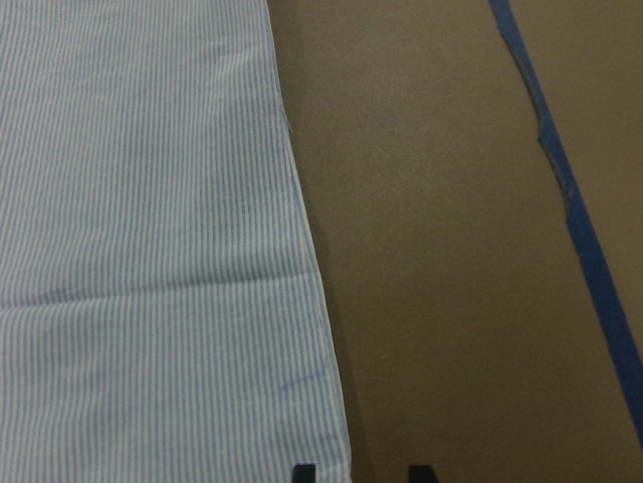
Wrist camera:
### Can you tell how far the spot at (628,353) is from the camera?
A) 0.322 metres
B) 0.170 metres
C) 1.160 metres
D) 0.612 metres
B

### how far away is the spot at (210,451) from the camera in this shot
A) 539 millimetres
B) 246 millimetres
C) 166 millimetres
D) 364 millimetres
C

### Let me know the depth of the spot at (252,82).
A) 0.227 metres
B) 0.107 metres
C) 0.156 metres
A

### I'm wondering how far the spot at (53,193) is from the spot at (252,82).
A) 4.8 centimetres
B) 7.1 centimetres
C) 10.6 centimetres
C

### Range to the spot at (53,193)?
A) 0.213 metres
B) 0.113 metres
A

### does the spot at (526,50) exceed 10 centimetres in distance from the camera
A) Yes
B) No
A

